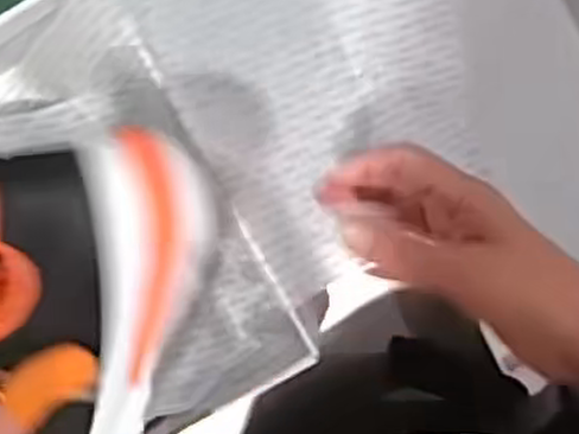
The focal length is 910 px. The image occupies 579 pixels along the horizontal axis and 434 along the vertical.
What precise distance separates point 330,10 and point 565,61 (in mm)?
186

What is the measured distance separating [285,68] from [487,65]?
0.180 metres

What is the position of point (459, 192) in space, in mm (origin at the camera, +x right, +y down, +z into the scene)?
(79, -12, 437)

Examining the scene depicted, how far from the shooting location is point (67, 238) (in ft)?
1.295

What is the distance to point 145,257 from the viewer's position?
0.399 meters

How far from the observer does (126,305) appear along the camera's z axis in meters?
0.415

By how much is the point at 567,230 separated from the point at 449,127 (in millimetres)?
129

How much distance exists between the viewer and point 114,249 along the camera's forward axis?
0.395 metres

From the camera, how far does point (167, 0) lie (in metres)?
0.572

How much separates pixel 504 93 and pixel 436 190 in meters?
0.285

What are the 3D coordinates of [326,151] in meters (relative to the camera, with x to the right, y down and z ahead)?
(0.024, -0.044, 0.612)

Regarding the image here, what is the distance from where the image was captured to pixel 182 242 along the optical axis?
40.9 cm

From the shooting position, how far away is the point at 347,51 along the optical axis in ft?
2.001

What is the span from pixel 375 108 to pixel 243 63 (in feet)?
0.307

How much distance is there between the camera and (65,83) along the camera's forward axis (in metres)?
0.640

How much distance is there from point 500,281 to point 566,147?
31.5cm

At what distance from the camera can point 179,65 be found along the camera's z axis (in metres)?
0.580

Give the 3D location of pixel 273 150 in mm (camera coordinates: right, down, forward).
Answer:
(-11, -45, 605)
